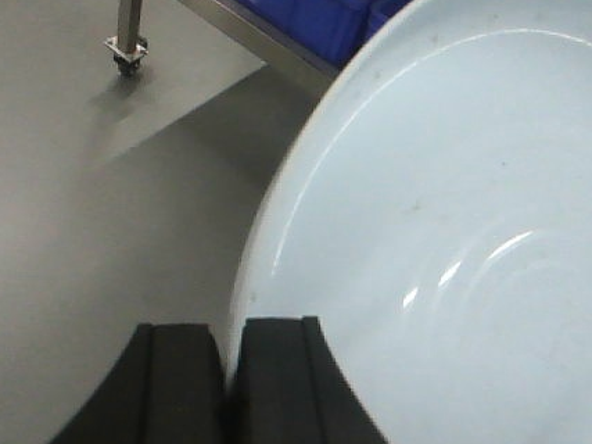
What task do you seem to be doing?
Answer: Gripping a round dish by its rim
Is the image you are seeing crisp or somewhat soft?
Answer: It is somewhat soft and grainy, with little fine detail.
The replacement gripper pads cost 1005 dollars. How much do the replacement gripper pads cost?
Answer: They cost 1005 dollars.
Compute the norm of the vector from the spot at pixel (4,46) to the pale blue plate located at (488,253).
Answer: approx. 68.2 inches
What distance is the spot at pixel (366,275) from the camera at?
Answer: approx. 6.4 inches
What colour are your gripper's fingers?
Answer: They are black.
